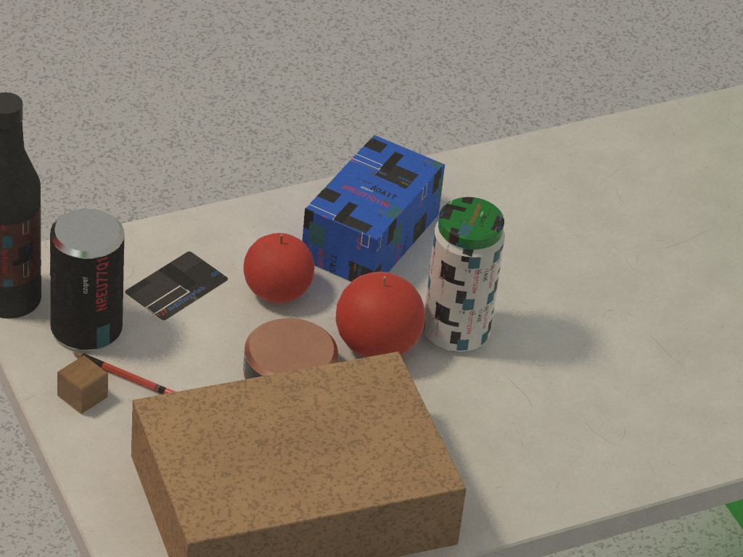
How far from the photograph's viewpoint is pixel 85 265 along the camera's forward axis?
2.33m

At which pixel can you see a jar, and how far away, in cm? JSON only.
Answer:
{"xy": [464, 274], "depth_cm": 237.6}

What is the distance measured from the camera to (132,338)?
95.57 inches

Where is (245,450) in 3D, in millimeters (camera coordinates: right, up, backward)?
(-107, -146, -2235)

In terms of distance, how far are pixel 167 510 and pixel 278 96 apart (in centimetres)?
169.1

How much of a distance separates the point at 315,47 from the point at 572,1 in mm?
424

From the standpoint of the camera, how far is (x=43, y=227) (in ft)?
11.75

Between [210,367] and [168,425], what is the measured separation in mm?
167

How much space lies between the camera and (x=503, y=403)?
2.40 m

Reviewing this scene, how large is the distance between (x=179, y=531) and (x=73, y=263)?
0.965 feet

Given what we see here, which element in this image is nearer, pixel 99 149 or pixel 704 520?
pixel 704 520

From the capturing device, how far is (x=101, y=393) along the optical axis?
2356 millimetres

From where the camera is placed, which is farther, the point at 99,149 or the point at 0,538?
the point at 99,149

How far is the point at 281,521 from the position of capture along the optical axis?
2.18 meters

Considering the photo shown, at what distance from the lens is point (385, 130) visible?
379.4cm

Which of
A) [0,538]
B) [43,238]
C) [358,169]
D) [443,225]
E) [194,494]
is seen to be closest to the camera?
[194,494]

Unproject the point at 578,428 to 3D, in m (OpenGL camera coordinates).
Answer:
(0.188, -0.136, -2.386)

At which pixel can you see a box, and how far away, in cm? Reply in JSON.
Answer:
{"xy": [299, 465], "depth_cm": 222.6}

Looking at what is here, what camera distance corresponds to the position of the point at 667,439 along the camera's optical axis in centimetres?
238.5
